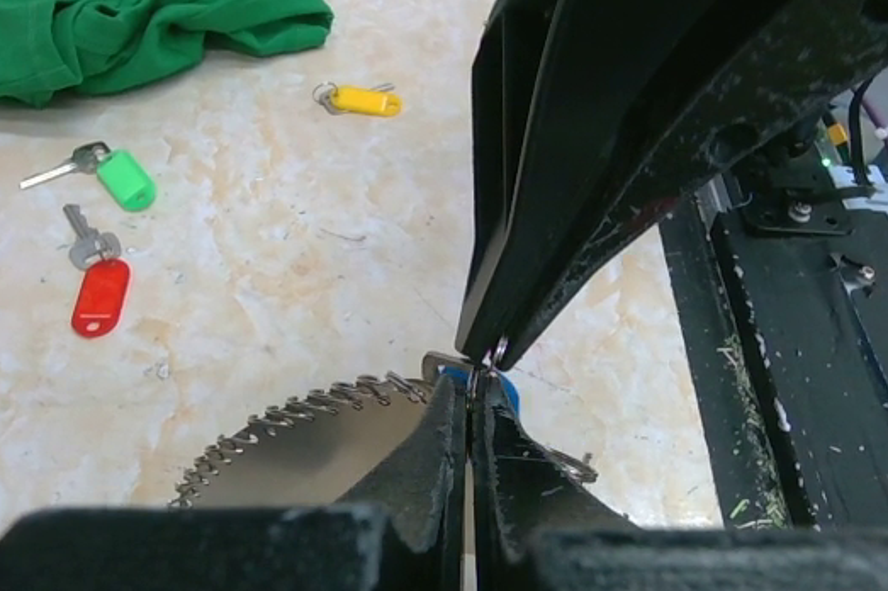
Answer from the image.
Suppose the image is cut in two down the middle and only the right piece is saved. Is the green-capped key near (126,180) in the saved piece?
no
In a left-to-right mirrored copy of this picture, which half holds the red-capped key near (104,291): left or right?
right
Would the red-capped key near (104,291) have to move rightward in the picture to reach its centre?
yes
